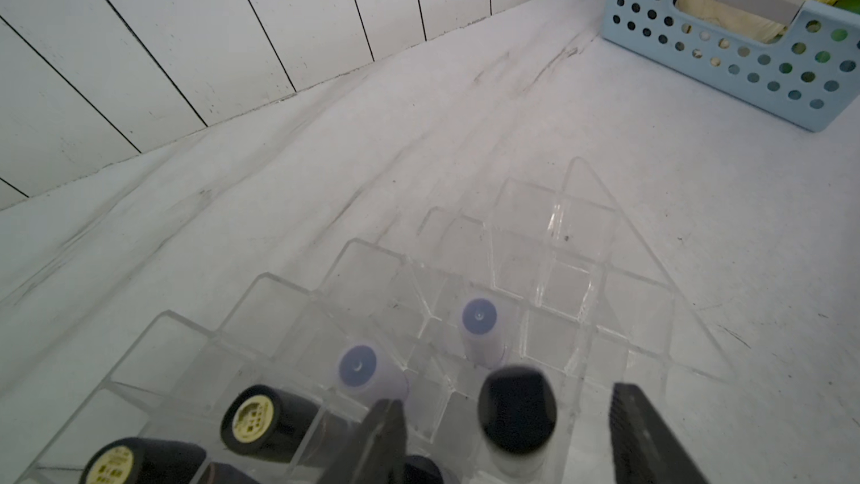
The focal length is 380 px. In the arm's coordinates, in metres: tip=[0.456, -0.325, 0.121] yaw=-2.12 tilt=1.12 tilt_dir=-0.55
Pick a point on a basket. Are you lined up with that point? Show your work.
Basket: pixel (801, 75)
Going straight down, the gripper lands at: (488, 456)
Error right in the image ≈ 0.214 m
Error up in the image ≈ 0.199 m
Image right, in the arm's axes = (cos(yaw), sin(yaw)) = (cos(-2.12), sin(-2.12)) = (-0.522, -0.853)
Image up, in the arm's axes = (-sin(yaw), cos(yaw)) = (0.853, -0.522)
Move = error right * image right + error up * image up = 0.214 * (-0.522, -0.853) + 0.199 * (0.853, -0.522) = (0.058, -0.286) m
Goal = tip + move = (0.456, -0.325) + (0.058, -0.286) = (0.514, -0.611) m
Length of the move = sqrt(0.058^2 + (-0.286)^2) = 0.292 m
Lined up (within 0.02 m)? 0.292 >= 0.02, so no
